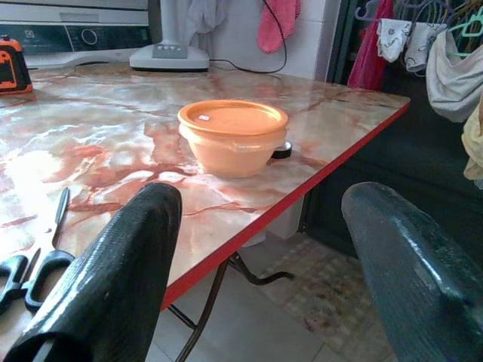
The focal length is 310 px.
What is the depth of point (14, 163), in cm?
33.9
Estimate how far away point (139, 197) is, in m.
0.09
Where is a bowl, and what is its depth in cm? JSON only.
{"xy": [232, 136], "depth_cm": 30.4}
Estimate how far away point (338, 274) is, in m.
1.09
